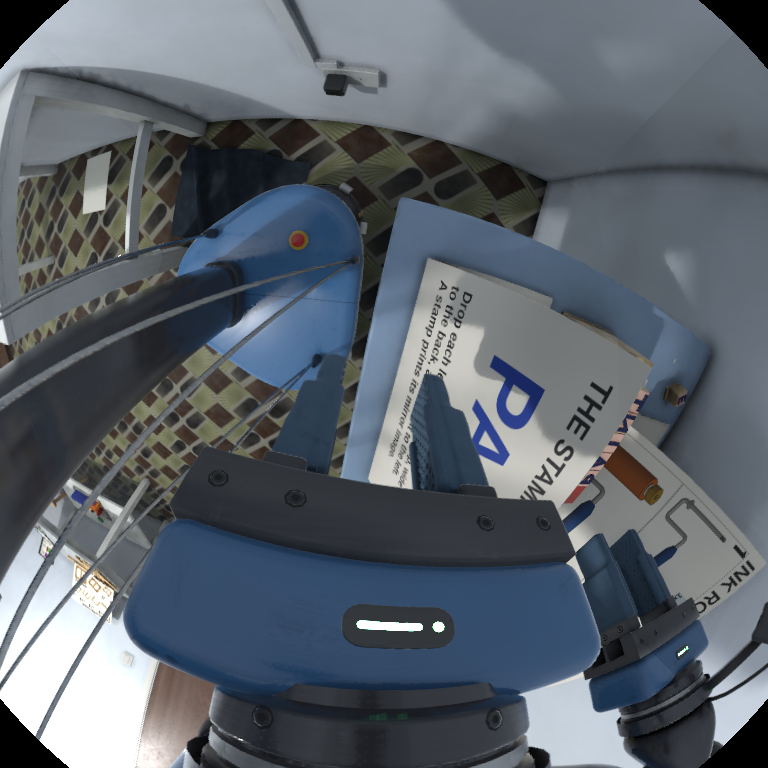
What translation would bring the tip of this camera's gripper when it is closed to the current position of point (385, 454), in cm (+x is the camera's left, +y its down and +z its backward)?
(-0.3, 6.8, -13.7)

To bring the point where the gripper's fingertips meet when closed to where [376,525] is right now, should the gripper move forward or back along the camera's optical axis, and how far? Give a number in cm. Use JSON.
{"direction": "back", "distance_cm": 9.7}

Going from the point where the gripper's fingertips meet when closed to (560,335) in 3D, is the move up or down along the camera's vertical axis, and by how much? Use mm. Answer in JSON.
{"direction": "up", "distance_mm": 27}

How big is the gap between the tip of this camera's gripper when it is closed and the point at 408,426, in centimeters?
10.8

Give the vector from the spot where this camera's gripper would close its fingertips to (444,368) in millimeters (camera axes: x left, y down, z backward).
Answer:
(-45, -13, -56)

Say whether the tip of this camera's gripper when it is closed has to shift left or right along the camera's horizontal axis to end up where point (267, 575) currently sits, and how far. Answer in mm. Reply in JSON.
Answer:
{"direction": "left", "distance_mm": 18}

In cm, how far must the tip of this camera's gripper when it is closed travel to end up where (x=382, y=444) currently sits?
15.2

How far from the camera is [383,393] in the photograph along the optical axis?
27.8cm

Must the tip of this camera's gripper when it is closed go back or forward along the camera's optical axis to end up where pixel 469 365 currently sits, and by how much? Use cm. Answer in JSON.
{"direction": "forward", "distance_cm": 3.6}

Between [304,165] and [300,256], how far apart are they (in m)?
0.392

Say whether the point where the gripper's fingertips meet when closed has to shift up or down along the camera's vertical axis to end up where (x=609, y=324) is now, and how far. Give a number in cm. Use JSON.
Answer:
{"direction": "up", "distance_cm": 6.2}

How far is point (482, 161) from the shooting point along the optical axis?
73.1 centimetres

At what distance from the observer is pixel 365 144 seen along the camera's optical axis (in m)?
0.716

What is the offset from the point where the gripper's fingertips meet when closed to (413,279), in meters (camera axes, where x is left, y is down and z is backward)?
(-0.025, -0.085, -0.073)

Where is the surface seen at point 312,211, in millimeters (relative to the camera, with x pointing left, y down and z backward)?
(165, -399, -600)

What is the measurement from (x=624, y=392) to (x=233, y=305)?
2.487ft

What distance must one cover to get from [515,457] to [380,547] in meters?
0.136

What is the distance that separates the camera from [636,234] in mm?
401

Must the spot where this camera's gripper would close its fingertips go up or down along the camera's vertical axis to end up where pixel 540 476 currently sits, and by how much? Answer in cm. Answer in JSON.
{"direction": "down", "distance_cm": 5.0}

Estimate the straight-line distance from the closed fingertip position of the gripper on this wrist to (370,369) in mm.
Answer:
114
